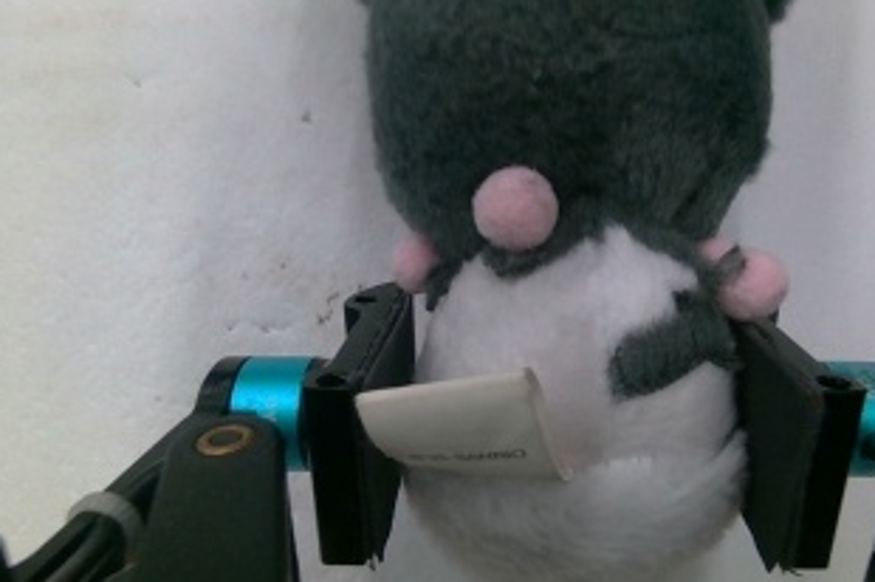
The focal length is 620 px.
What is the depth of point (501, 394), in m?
0.06
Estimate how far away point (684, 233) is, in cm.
8.1
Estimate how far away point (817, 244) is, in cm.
12.3
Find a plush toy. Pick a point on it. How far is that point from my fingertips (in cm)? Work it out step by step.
Where the fingertips would meet: pixel (546, 340), depth ≈ 11.4 cm
Plush toy: pixel (571, 88), depth ≈ 7.1 cm
Ahead = object depth − fingertip depth = 7.1 − 11.4 = -4.3 cm
Right of the fingertips ≈ -0.1 cm
Down from the fingertips ≈ -3.2 cm
Total distance = √(ahead² + right² + down²) = √((-4.3)² + (-0.1)² + (-3.2)²) = 5.4 cm
